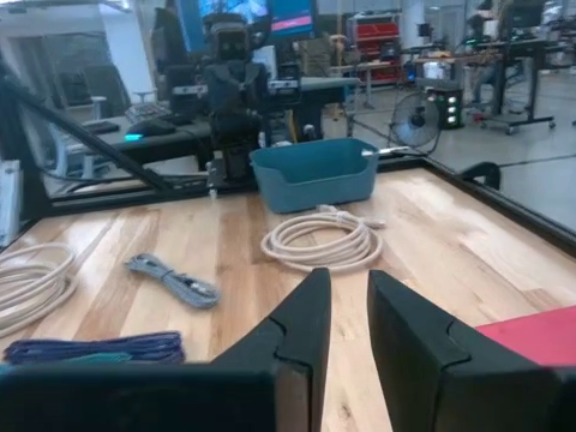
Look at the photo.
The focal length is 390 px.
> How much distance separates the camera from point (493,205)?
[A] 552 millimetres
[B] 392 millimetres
A
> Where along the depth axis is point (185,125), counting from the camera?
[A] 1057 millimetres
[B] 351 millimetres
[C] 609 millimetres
A
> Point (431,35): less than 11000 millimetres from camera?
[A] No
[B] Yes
B
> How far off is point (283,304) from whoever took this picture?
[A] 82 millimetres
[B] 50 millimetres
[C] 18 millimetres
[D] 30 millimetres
A
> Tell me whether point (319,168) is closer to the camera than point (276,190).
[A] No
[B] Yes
A
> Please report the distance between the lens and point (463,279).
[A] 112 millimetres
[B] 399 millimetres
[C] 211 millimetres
B
